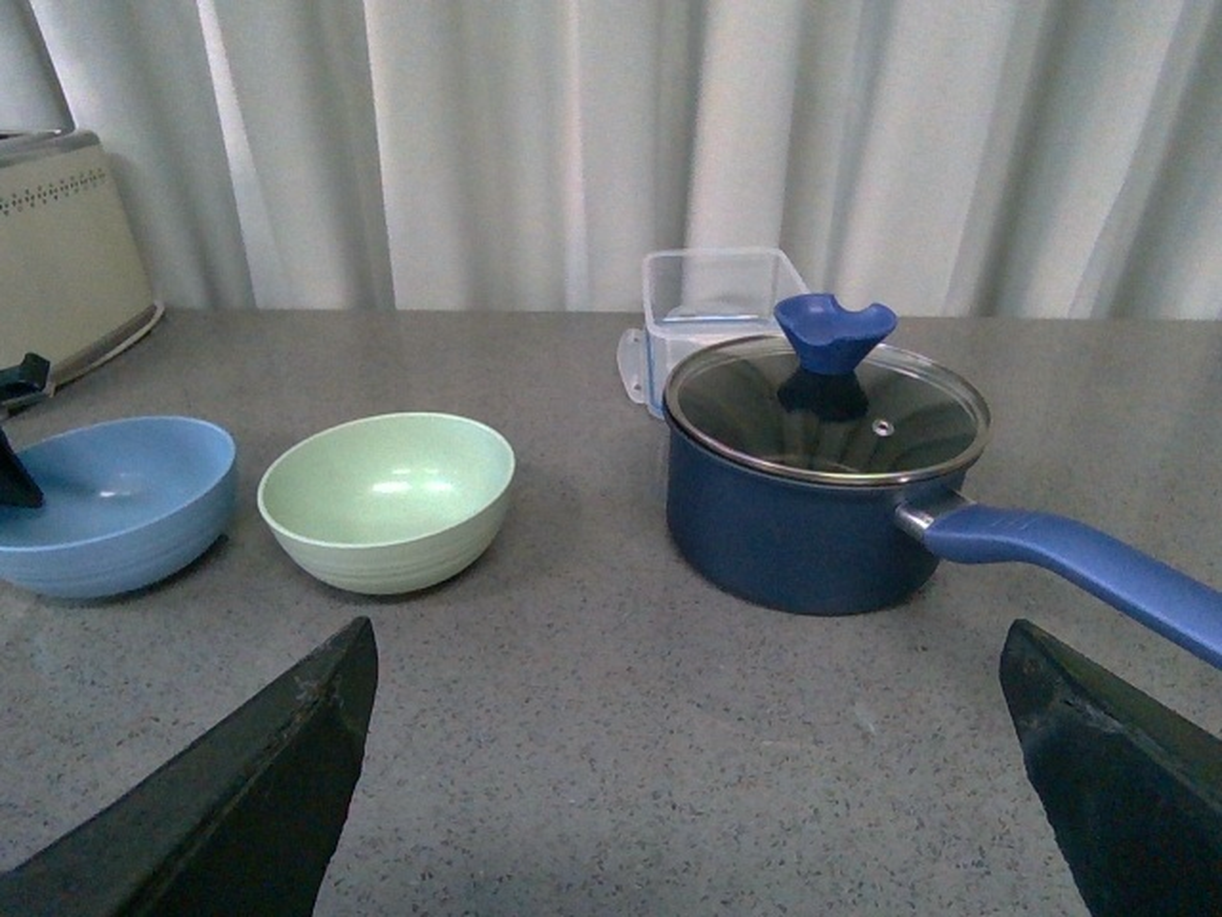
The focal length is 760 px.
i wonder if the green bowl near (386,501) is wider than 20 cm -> No.
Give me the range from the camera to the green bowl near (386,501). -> 0.461 m.
